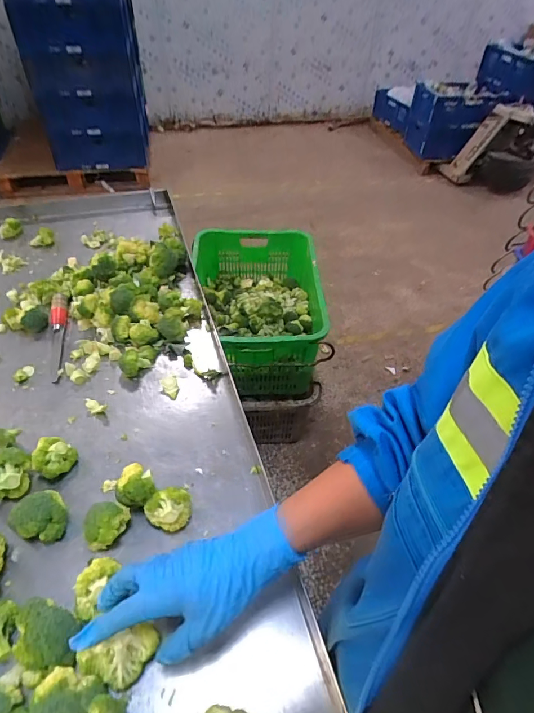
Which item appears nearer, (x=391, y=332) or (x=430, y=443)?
(x=430, y=443)

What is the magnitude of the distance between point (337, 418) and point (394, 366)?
380mm

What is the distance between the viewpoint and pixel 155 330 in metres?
0.690

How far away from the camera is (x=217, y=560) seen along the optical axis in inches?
14.52

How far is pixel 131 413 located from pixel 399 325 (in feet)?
5.208

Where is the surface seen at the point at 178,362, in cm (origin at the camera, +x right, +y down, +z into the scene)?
(-14.4, 1.0, 67.5)

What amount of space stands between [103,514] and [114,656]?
132 mm

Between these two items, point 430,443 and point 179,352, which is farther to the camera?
point 179,352

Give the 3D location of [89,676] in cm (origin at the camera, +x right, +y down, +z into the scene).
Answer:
(-15.8, 28.4, 37.1)

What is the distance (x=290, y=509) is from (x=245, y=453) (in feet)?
0.631

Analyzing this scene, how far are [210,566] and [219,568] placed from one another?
0.010m

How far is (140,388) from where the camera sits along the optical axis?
2.104ft

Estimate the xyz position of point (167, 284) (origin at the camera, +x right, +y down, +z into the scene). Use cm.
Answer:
(-19.2, -13.9, 80.6)

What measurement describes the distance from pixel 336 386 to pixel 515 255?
0.764m

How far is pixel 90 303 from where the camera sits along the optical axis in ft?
2.311

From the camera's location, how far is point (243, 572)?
357mm

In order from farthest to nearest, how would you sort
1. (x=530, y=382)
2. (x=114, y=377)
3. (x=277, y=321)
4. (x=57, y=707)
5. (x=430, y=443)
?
1. (x=277, y=321)
2. (x=114, y=377)
3. (x=57, y=707)
4. (x=430, y=443)
5. (x=530, y=382)

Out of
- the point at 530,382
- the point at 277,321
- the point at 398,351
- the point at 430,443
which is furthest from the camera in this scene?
the point at 398,351

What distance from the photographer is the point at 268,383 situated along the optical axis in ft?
4.183

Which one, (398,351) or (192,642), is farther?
(398,351)

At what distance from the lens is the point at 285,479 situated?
1421 mm

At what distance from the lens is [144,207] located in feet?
3.391

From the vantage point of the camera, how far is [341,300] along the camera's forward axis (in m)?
2.097
